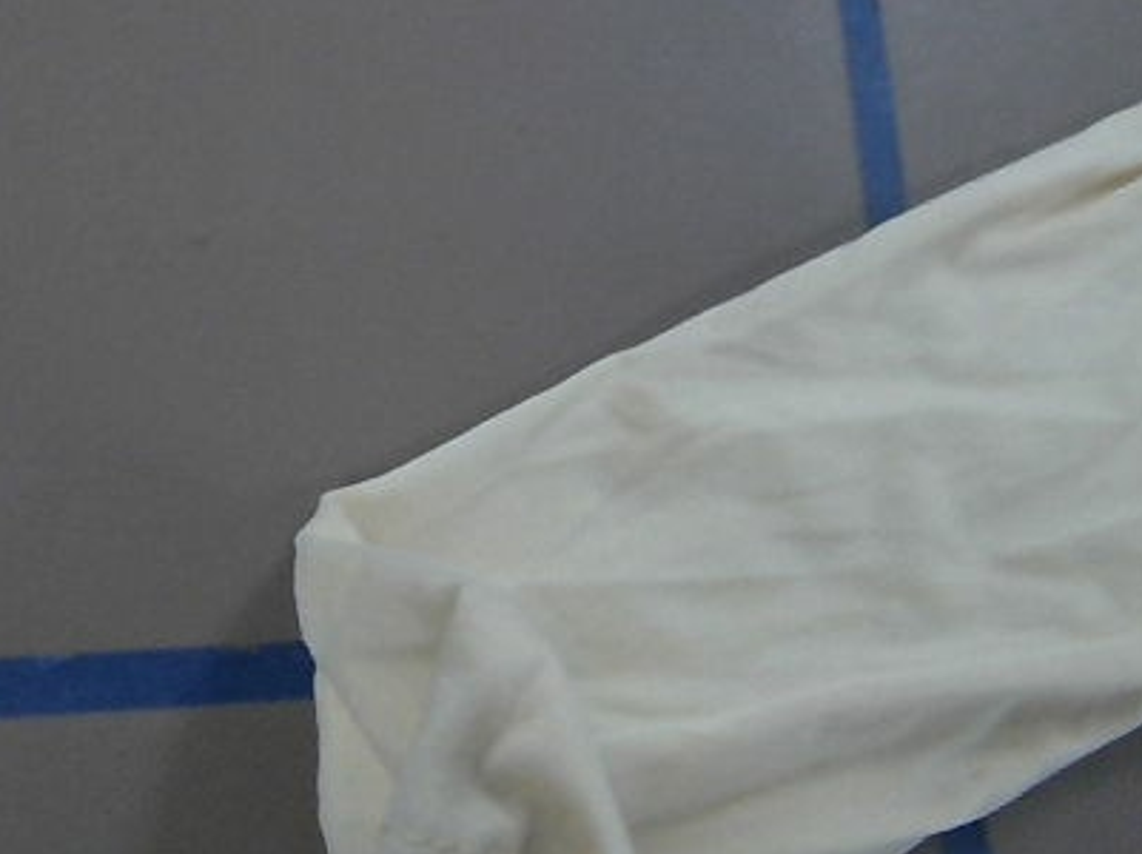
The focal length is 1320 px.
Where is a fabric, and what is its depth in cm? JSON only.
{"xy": [758, 604], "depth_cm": 24.1}
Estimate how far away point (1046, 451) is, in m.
0.26
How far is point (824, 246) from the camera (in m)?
0.28
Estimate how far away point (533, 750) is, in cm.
20.3
